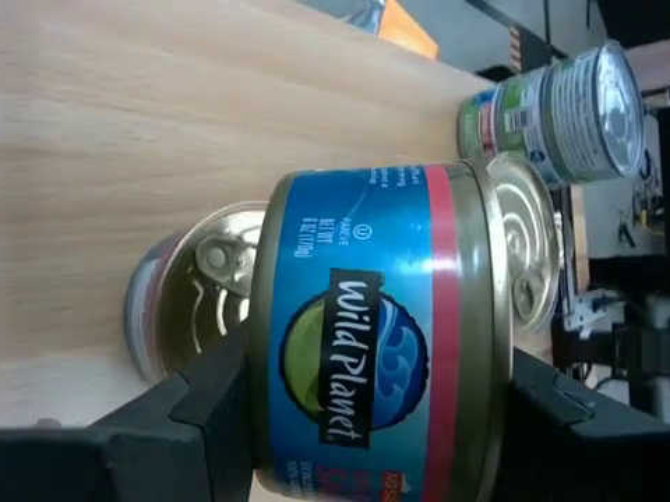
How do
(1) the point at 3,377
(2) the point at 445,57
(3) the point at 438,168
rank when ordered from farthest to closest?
1. (2) the point at 445,57
2. (1) the point at 3,377
3. (3) the point at 438,168

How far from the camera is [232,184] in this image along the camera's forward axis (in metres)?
0.211

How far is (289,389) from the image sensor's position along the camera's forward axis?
0.251ft

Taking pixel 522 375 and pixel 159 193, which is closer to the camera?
pixel 522 375

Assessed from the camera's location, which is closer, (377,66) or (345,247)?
(345,247)

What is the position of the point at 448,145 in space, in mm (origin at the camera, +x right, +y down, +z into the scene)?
(82, -76, 333)

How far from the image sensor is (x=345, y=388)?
0.244ft

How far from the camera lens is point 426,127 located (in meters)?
0.317

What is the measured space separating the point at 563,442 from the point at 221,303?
122 millimetres

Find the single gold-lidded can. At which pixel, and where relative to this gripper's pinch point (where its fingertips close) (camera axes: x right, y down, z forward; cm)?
(203, 285), offset (-5.1, -0.8, 4.7)

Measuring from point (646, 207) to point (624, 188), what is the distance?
0.329m

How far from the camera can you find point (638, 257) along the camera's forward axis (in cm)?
99.2

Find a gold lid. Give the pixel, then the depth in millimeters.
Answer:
(493, 265), 77 millimeters

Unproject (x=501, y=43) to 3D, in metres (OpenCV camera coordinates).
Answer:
(0.901, -1.125, 2.500)

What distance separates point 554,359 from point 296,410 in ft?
2.641

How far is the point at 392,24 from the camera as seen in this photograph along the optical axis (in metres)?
1.457

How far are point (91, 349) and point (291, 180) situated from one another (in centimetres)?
12.3

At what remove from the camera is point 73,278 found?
0.163m

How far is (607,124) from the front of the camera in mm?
281
